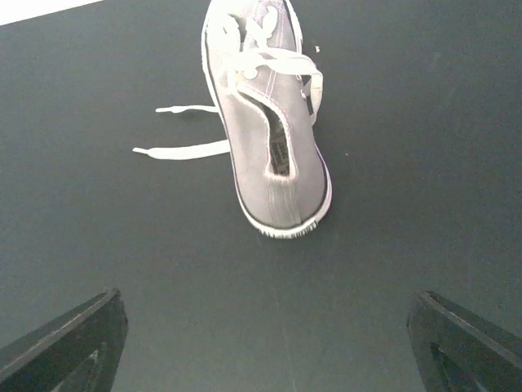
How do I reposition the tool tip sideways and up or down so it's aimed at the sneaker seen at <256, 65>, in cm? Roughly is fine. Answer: Go 1 cm to the left and 6 cm up.
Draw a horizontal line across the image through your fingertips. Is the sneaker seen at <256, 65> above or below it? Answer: In the image, the sneaker seen at <256, 65> is above the fingertips.
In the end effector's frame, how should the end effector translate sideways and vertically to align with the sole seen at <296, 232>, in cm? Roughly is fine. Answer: The in-plane displacement from the gripper axis to the sole seen at <296, 232> amounts to 2 cm to the right and 4 cm down.
